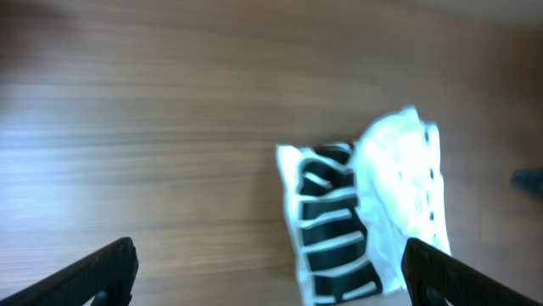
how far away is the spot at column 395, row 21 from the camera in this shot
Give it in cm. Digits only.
43
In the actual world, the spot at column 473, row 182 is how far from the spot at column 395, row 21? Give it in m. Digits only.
0.29
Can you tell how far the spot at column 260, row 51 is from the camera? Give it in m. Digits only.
0.36
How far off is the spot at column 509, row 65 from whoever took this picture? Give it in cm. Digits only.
50
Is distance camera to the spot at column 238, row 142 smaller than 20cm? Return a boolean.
false
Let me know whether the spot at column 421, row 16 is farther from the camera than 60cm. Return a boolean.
false
